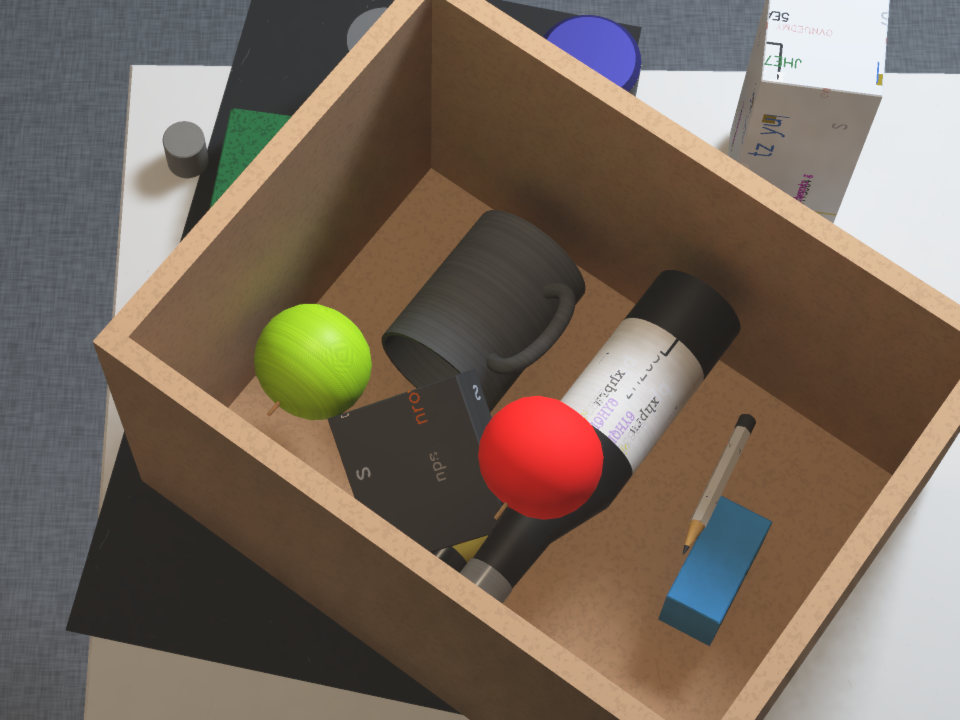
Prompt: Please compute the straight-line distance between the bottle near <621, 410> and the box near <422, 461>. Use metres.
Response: 0.12

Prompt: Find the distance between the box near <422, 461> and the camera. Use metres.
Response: 1.27

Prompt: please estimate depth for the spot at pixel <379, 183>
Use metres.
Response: 1.38

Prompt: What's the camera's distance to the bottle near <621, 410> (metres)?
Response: 1.24

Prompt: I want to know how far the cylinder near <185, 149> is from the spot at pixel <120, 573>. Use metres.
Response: 0.28

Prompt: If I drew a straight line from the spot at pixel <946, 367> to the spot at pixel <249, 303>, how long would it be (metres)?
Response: 0.41

